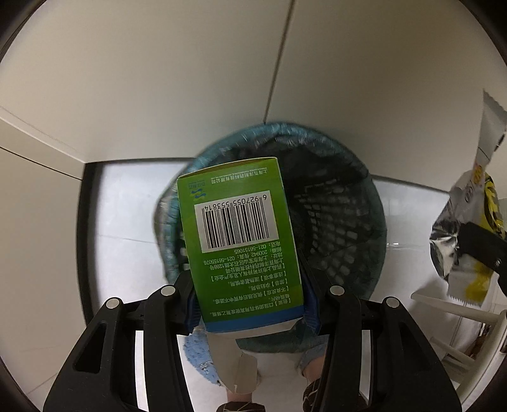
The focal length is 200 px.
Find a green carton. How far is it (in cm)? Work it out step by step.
Pixel: (233, 206)
Opposite edges: (188, 255), (293, 235)
Span in the image = sqrt((293 - 188)^2 + (255 - 235)^2) = 107 px
Actual span: about 4.3 cm
Depth = focal length * actual span / span in the image = 200 * 4.3 / 107 = 8.0 cm
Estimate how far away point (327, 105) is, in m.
0.18
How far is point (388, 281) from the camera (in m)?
0.46
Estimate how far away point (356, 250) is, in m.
0.25
